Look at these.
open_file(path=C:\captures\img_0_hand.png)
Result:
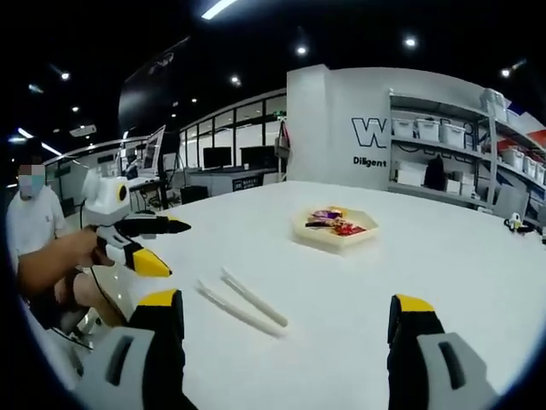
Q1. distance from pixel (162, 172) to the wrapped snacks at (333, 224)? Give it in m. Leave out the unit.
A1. 0.886

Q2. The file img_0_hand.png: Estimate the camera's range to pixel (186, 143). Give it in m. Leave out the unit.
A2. 5.237

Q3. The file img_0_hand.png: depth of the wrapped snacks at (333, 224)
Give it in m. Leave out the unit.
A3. 0.386

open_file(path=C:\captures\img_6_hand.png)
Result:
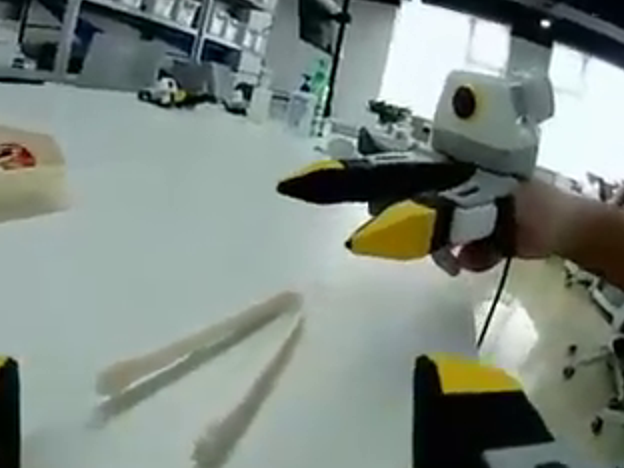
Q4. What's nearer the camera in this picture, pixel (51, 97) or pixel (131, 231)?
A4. pixel (131, 231)

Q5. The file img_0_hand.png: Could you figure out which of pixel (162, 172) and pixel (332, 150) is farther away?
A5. pixel (332, 150)

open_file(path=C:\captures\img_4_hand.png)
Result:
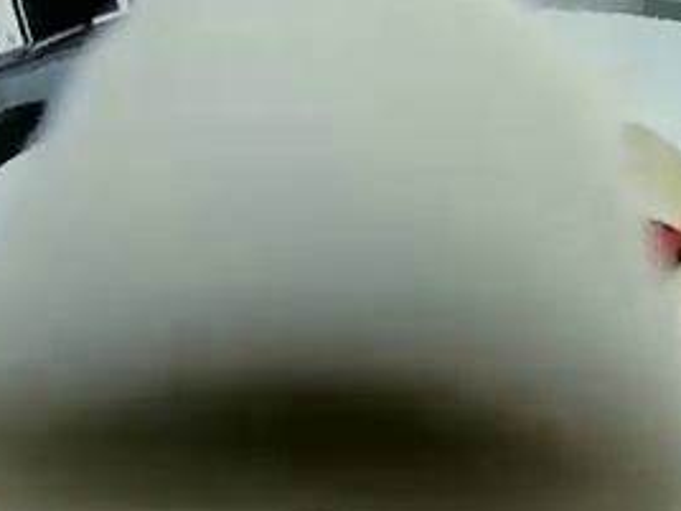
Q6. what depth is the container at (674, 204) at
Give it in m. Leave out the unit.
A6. 0.232

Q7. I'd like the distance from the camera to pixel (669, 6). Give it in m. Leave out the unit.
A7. 1.529

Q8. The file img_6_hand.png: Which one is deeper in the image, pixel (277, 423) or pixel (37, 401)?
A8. pixel (277, 423)

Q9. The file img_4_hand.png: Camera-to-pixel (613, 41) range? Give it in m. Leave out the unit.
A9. 0.610

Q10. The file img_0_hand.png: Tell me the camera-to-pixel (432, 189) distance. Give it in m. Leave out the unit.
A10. 1.554

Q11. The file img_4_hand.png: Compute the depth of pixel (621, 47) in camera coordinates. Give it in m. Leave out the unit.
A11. 0.580

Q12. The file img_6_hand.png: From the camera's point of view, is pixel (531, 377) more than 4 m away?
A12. No

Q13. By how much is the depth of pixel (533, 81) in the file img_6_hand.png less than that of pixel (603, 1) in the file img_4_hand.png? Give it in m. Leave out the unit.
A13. 1.765

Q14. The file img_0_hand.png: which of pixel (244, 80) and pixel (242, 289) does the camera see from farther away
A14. pixel (244, 80)

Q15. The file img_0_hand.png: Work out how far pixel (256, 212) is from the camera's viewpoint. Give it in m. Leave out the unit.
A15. 0.585

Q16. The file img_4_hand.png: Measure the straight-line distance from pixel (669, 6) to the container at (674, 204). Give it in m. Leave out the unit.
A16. 1.881

